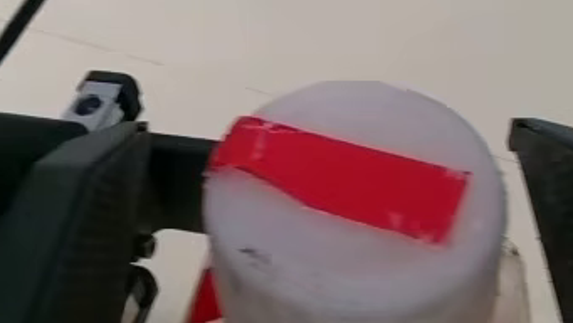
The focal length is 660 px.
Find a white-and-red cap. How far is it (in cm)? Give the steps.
Position in the image: (353, 217)
Edge pixels: (210, 246), (499, 246)
Size in pixels = 499 - 210 = 289 px
True size ≈ 3.9 cm
Depth = focal length * true size / size in pixels = 660 * 3.9 / 289 = 8.9 cm
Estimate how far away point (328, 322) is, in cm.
8.3
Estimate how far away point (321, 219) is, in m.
0.09
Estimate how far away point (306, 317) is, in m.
0.08
